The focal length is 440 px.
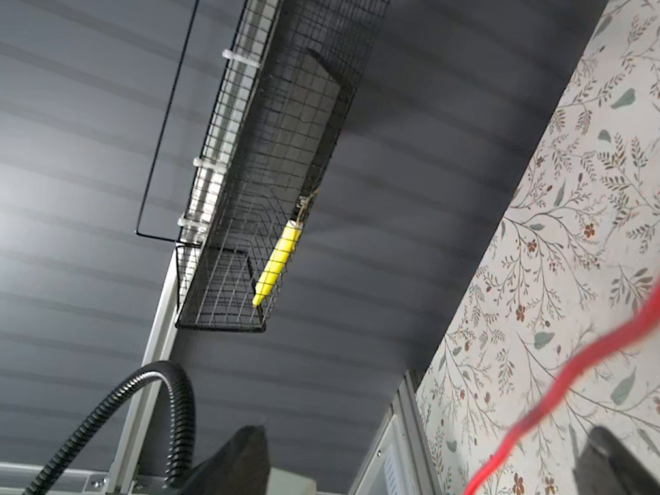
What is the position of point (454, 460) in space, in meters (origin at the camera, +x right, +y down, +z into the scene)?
(0.160, 0.247, 0.554)

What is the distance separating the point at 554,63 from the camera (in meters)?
0.53

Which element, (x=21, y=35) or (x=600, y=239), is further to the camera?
(x=21, y=35)

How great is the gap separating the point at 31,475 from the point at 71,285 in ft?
1.02

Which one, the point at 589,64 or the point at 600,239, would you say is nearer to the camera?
the point at 600,239

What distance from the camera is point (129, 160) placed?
57.4cm

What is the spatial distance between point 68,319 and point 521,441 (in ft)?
1.91

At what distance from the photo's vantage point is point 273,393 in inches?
29.73

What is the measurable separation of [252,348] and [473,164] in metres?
0.41

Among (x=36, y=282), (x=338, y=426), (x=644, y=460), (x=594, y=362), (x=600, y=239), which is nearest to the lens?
(x=644, y=460)

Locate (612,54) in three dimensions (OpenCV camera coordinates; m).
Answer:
(0.315, -0.203, 0.423)

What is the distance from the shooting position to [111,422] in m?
0.75

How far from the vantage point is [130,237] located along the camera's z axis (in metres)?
0.62

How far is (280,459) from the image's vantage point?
0.82 metres

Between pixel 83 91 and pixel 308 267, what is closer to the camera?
pixel 83 91

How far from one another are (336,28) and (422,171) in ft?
0.68

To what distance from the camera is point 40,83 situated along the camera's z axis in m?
0.53

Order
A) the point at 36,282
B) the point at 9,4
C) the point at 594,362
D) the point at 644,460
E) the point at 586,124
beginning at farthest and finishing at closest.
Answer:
the point at 36,282, the point at 9,4, the point at 586,124, the point at 594,362, the point at 644,460

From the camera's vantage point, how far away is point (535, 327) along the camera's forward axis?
0.46 meters

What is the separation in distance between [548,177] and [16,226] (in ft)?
2.08

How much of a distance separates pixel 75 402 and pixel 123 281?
0.20m

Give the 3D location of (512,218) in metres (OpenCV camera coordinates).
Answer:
(0.242, -0.035, 0.545)

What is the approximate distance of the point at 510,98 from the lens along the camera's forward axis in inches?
21.51
